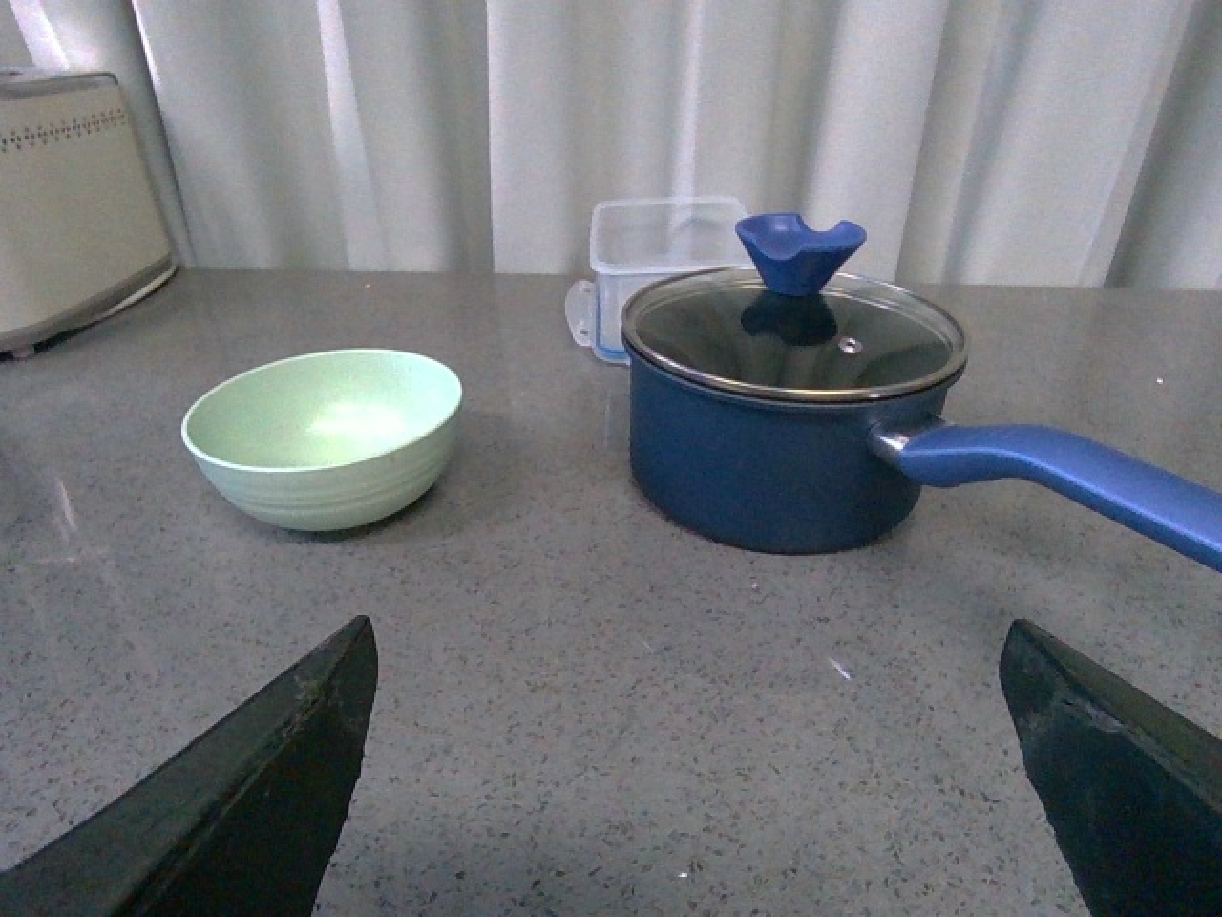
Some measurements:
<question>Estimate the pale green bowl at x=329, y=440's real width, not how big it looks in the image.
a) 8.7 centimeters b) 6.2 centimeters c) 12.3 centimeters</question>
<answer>c</answer>
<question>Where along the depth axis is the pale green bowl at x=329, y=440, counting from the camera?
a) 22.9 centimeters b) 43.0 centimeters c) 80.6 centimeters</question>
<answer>b</answer>
